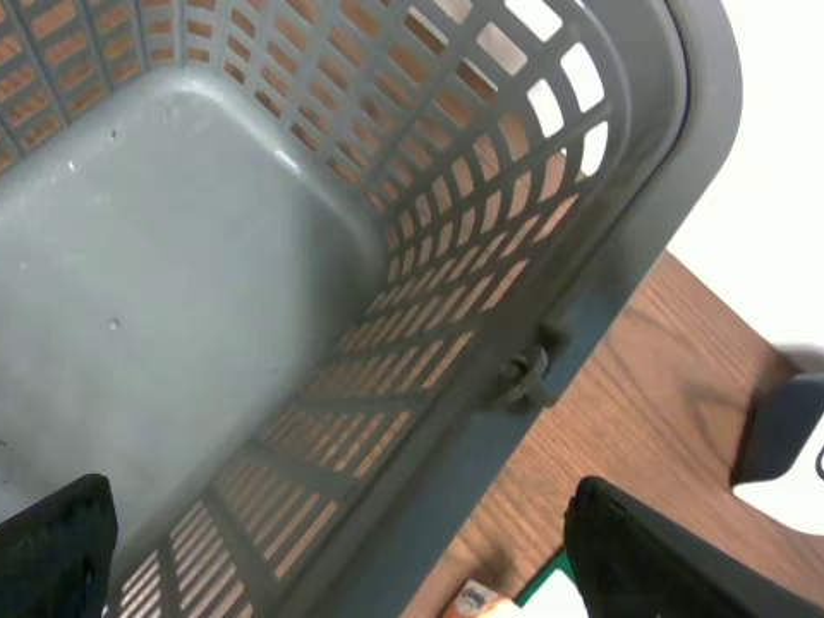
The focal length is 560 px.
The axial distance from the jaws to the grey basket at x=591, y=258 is 7.0 cm.
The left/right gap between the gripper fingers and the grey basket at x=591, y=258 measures 6.9 cm right.
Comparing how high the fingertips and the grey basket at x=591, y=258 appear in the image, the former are lower.
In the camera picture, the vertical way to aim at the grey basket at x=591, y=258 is up.
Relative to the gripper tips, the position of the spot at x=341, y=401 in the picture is higher.
